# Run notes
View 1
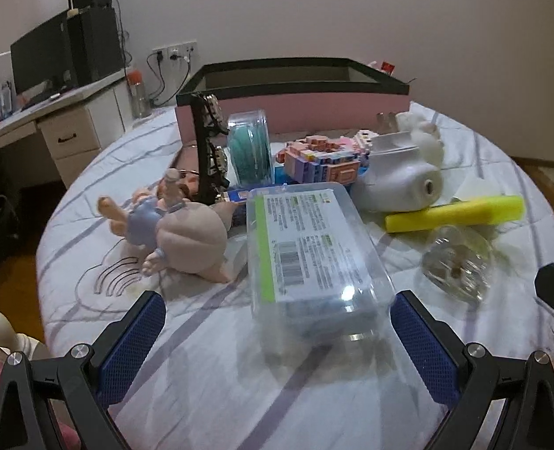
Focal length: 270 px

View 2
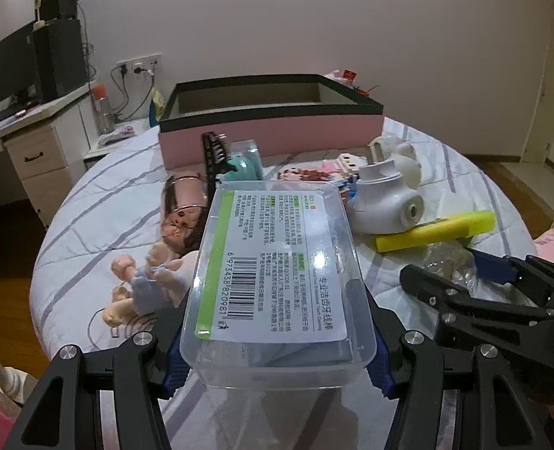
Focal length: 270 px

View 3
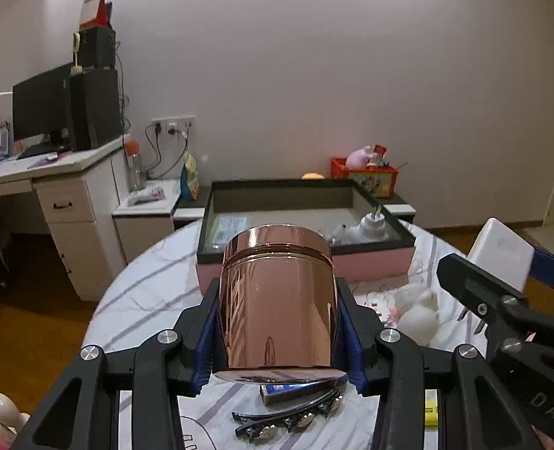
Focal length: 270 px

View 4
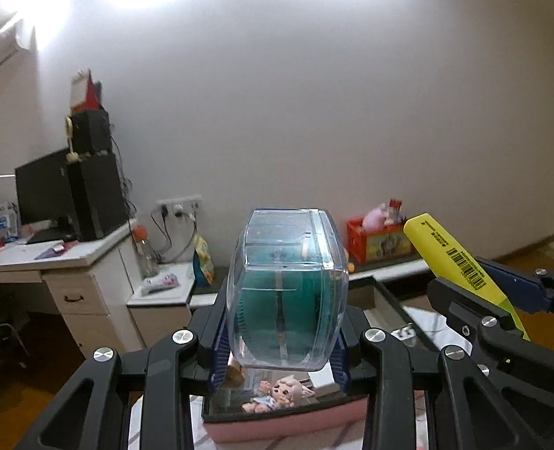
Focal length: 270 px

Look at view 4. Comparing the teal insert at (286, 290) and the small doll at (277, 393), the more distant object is the small doll.
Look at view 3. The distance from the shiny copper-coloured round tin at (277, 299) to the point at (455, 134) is 1907 mm.
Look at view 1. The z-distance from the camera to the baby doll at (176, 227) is 130 mm.
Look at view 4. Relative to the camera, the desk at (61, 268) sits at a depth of 807 mm.
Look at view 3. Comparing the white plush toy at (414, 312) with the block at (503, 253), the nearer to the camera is the block.
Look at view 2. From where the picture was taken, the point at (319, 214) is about 108 mm away.
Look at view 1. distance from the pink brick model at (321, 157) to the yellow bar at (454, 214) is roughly 91 mm
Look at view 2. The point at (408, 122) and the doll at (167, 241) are 1889 mm apart.
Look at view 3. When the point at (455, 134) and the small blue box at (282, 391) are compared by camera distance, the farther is the point at (455, 134).
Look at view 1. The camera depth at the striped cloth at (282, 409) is 91 mm.
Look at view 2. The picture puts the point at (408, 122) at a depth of 1615 mm.
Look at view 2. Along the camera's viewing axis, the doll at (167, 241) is 152 mm out.
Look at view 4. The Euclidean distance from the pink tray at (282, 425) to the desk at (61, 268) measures 1028 mm.
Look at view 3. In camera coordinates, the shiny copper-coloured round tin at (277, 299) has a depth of 77 mm.
